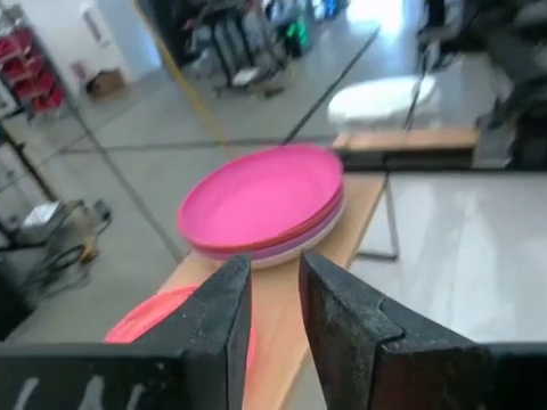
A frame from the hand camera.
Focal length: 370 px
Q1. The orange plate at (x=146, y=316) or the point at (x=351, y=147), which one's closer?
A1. the orange plate at (x=146, y=316)

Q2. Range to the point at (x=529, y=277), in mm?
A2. 473 mm

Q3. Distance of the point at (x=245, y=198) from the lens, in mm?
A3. 468 mm

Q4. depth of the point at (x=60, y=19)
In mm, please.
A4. 5206 mm

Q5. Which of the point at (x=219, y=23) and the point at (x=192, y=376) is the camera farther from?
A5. the point at (x=219, y=23)

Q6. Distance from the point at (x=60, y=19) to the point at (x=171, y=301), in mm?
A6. 6384 mm

